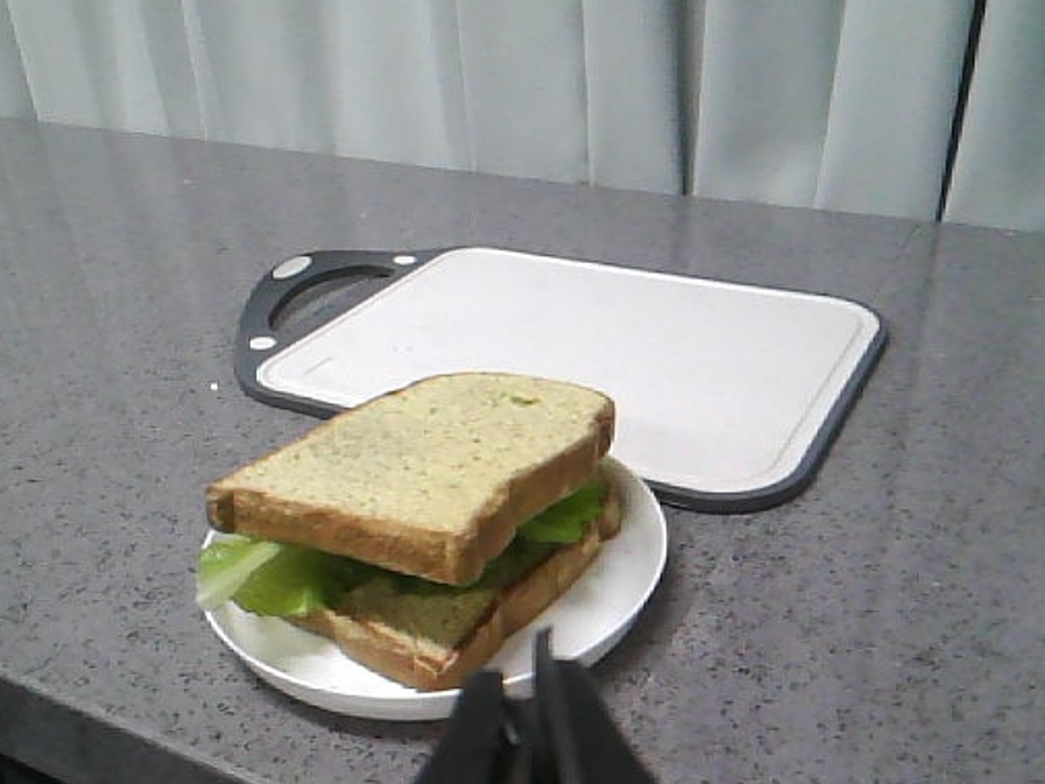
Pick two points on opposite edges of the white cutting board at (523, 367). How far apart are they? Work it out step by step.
Physical size ≈ 34.8 cm
Edges: (243, 327), (843, 414)
Size in the image = √((843 − 243)² + (414 − 327)²) = 606 px
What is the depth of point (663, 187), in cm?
83.4
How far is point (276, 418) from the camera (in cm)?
53.6
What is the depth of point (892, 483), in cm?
45.6
